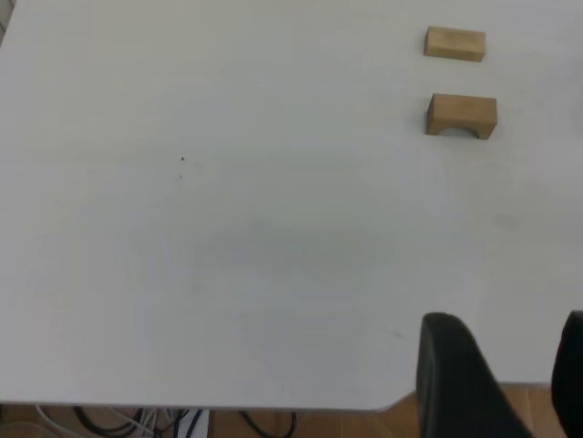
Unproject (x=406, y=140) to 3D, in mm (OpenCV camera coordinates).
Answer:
(109, -86, 559)

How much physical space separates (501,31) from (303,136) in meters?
0.258

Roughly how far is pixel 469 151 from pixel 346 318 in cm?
21.2

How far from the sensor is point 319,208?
52.6 cm

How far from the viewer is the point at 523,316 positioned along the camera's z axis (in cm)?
48.0

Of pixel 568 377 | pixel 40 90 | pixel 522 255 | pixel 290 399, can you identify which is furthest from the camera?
pixel 40 90

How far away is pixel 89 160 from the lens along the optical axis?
0.549 meters

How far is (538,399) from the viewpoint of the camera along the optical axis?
4.681 ft

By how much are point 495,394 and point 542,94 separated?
22.20 inches

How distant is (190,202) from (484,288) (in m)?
0.278

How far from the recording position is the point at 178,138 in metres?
0.561

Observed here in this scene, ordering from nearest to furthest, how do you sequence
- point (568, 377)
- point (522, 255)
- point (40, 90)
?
point (568, 377) → point (522, 255) → point (40, 90)

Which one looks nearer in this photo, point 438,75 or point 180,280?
point 180,280

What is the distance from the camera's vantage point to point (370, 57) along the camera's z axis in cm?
60.6

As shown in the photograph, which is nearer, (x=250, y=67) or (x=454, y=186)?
(x=454, y=186)

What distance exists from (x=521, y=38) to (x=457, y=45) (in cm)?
8.0

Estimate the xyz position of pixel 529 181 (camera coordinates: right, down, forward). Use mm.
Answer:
(222, -43, 538)

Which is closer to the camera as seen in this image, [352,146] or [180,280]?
[180,280]

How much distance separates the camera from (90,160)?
0.549 metres

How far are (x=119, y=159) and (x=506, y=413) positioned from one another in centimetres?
51.7

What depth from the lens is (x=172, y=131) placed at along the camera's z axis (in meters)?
0.564

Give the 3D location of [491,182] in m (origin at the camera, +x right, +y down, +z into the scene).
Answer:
(0.186, -0.042, 0.538)

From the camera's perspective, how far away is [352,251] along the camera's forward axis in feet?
1.663
